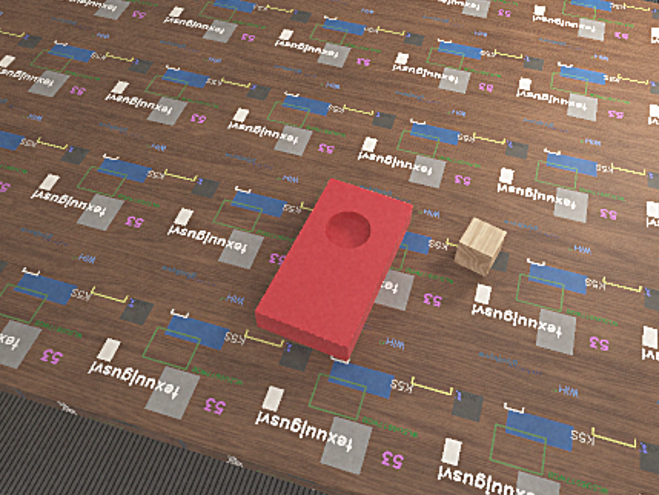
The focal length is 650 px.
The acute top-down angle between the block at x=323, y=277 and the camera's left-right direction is 66°.
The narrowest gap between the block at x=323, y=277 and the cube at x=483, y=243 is 5.8 centimetres.
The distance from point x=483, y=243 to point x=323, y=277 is 16.1 centimetres.
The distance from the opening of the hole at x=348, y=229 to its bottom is 1.3 centimetres.
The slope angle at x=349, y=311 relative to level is 0°.
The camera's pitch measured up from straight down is 34°.
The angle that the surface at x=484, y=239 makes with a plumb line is 90°.
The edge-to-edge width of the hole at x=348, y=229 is 4.6 centimetres.
